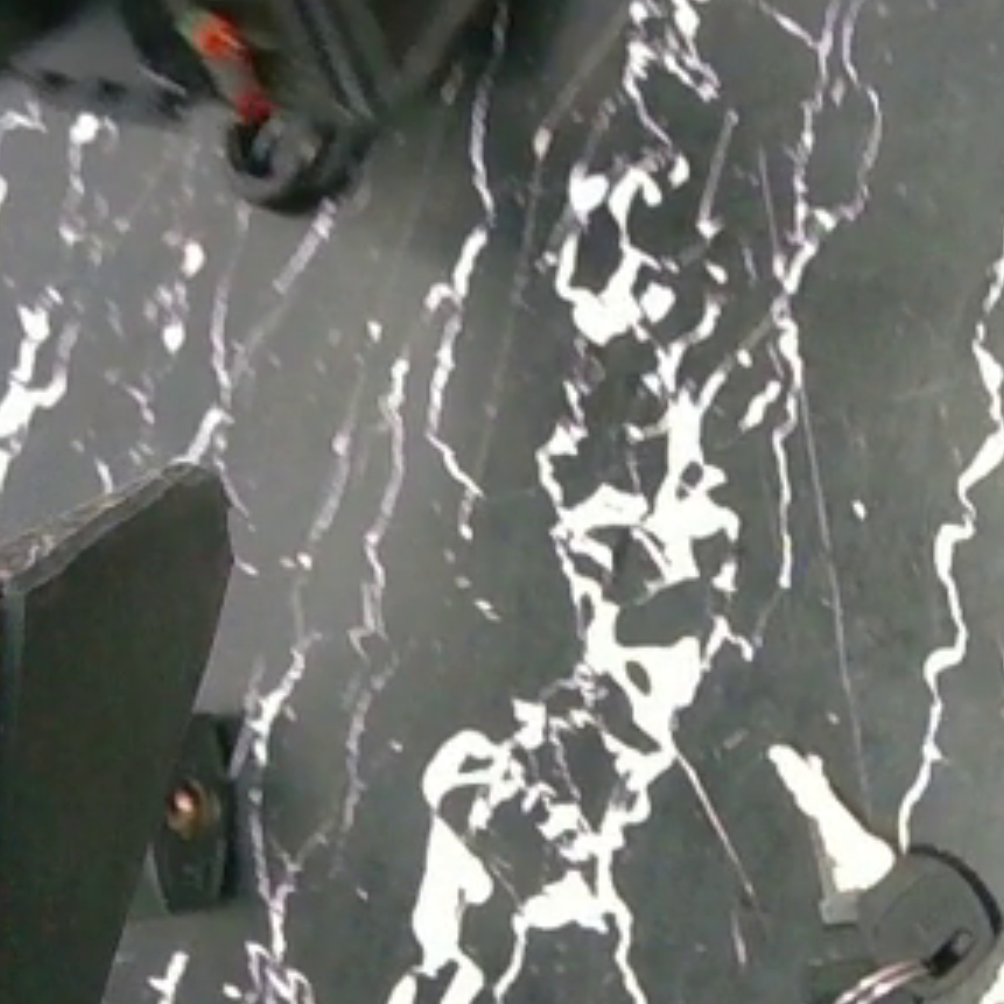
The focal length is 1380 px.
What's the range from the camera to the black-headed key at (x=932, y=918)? The depth is 25.3 cm.
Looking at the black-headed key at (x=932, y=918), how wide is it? Probably around 2.2 cm.
